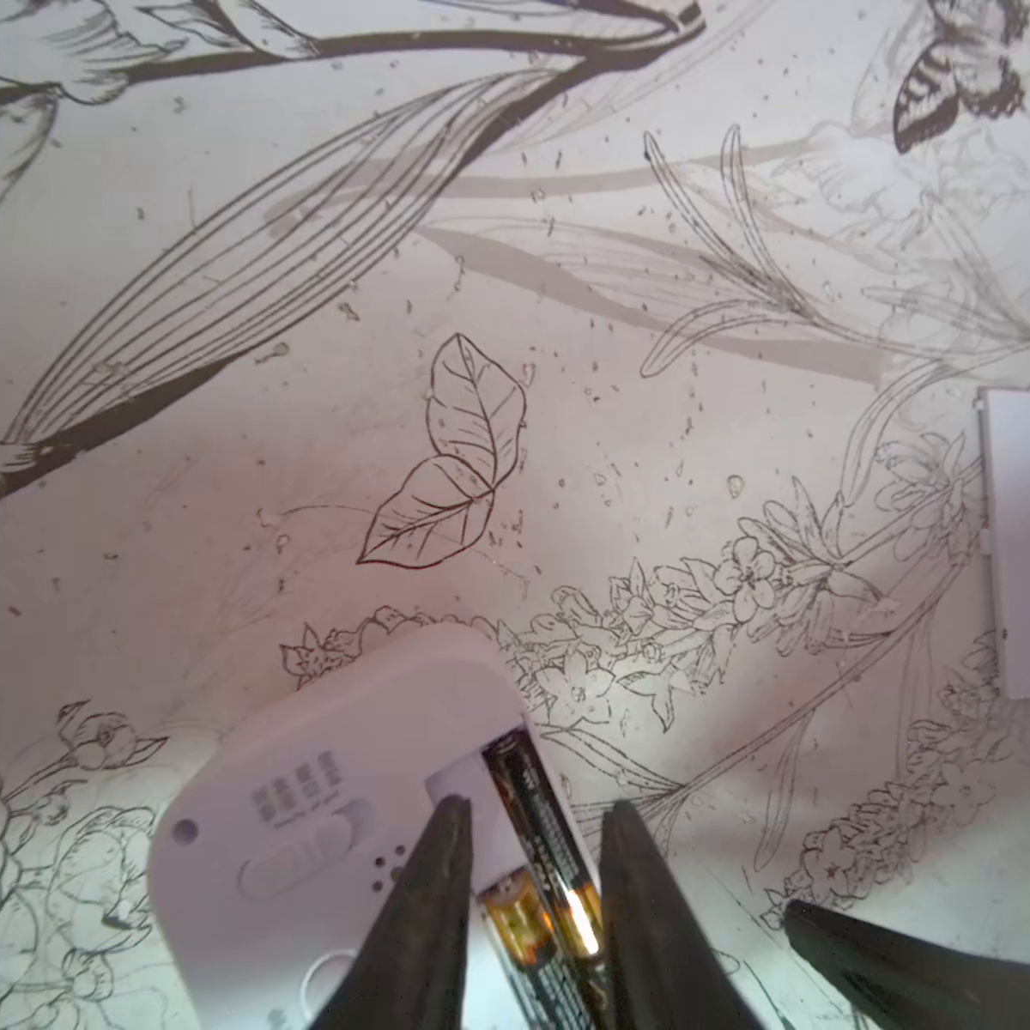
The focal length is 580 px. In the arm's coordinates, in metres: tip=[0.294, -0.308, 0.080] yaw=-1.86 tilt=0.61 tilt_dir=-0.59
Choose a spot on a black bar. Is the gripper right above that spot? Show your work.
Black bar: at (995, 976)
Going straight down, the gripper lands at: (516, 781)
Gap right in the image ≈ 0.085 m
Gap up in the image ≈ -0.030 m
Image right, in the arm's axes = (cos(yaw), sin(yaw)) = (cos(-1.86), sin(-1.86)) = (-0.285, -0.958)
Image up, in the arm's axes = (-sin(yaw), cos(yaw)) = (0.958, -0.285)
Move = gap right × image right + gap up × image up = 0.085 × (-0.285, -0.958) + (-0.030) × (0.958, -0.285) = (-0.053, -0.073) m
New position = tip + move = (0.294, -0.308) + (-0.053, -0.073) = (0.241, -0.381) m
Distance to move = √((-0.053)² + (-0.073)²) = 0.090 m
Lined up (within 0.02 m)? 0.090 ≥ 0.02, so no
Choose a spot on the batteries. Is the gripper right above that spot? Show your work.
Batteries: at (536, 834)
Going straight down, the gripper lands at: (516, 781)
Gap right in the image ≈ 0.004 m
Gap up in the image ≈ -0.010 m
Image right, in the arm's axes = (cos(yaw), sin(yaw)) = (cos(-1.86), sin(-1.86)) = (-0.285, -0.958)
Image up, in the arm's axes = (-sin(yaw), cos(yaw)) = (0.958, -0.285)
Move = gap right × image right + gap up × image up = 0.004 × (-0.285, -0.958) + (-0.010) × (0.958, -0.285) = (-0.011, -0.001) m
New position = tip + move = (0.294, -0.308) + (-0.011, -0.001) = (0.283, -0.309) m
Distance to move = √((-0.011)² + (-0.001)²) = 0.011 m
Lined up (within 0.02 m)? 0.011 < 0.02, so yes
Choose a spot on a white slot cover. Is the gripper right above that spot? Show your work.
White slot cover: at (1020, 542)
Going straight down, the gripper lands at: (516, 781)
Gap right in the image ≈ 0.177 m
Gap up in the image ≈ 0.049 m
Image right, in the arm's axes = (cos(yaw), sin(yaw)) = (cos(-1.86), sin(-1.86)) = (-0.285, -0.958)
Image up, in the arm's axes = (-sin(yaw), cos(yaw)) = (0.958, -0.285)
Move = gap right × image right + gap up × image up = 0.177 × (-0.285, -0.958) + 0.049 × (0.958, -0.285) = (-0.004, -0.184) m
New position = tip + move = (0.294, -0.308) + (-0.004, -0.184) = (0.290, -0.492) m
Distance to move = √((-0.004)² + (-0.184)²) = 0.184 m
Lined up (within 0.02 m)? 0.184 ≥ 0.02, so no
